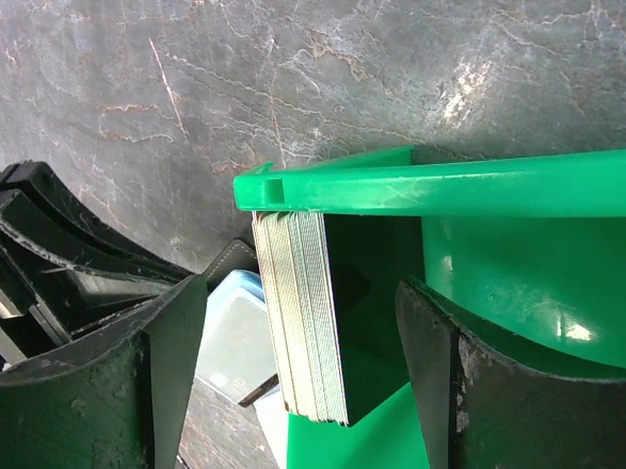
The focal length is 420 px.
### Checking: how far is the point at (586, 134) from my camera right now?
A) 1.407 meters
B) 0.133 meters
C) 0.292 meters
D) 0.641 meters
B

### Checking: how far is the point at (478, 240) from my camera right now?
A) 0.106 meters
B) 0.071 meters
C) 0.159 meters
C

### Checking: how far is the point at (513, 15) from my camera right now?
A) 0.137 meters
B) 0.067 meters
A

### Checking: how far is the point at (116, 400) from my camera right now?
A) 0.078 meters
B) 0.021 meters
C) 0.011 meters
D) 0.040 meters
A

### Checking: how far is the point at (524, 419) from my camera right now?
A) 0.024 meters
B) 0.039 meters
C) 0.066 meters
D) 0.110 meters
C

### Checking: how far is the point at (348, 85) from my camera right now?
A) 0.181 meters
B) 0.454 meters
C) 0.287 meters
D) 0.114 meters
A

